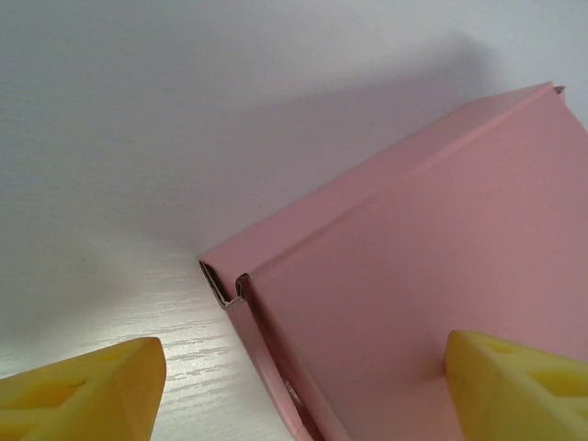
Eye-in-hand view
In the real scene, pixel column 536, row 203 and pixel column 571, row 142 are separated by 3.1 centimeters, point to point.
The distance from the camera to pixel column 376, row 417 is 8.8 centimeters.
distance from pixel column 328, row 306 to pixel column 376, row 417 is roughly 3.0 centimeters
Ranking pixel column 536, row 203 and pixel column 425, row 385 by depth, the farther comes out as pixel column 536, row 203.
